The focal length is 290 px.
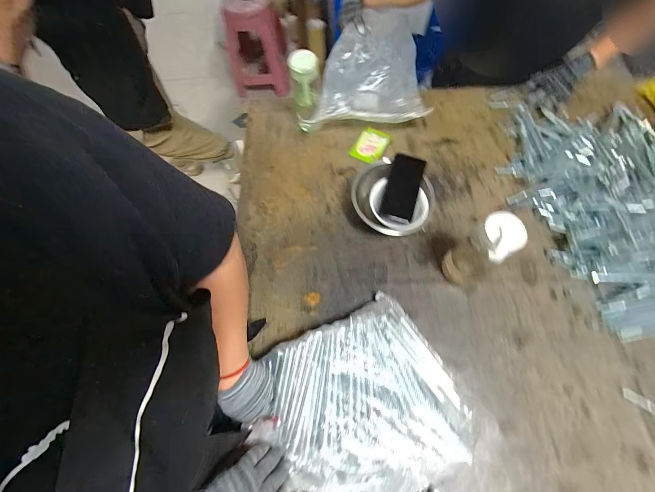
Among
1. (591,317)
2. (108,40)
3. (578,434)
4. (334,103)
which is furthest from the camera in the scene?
(108,40)

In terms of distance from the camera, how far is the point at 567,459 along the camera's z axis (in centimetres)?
52.4

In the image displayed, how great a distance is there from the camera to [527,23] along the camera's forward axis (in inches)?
36.93

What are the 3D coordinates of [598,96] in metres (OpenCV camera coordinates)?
(0.866, -0.479, 0.937)

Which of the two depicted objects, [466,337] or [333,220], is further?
[333,220]

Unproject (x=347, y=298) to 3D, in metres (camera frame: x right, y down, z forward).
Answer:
(0.047, 0.120, 0.670)

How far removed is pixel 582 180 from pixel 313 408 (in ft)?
2.620

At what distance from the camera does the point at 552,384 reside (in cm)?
57.7

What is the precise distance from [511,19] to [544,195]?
639mm

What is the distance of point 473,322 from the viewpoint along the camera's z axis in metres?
0.634

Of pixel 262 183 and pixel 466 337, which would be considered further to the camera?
pixel 262 183

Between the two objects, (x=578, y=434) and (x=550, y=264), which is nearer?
(x=578, y=434)

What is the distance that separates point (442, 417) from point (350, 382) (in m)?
0.161

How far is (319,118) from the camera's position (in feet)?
2.566

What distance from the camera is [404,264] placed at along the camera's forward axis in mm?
678

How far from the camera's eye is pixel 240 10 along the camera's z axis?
5.181 ft

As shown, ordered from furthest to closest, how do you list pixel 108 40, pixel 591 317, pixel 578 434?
1. pixel 108 40
2. pixel 591 317
3. pixel 578 434

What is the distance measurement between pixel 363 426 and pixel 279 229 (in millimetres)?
459

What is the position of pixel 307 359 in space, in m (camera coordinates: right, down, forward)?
(-0.037, 0.204, 0.527)

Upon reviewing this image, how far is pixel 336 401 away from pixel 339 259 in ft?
1.011

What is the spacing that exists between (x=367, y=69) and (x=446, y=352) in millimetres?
734

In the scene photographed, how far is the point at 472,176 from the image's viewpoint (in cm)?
76.4

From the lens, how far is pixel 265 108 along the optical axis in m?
0.979
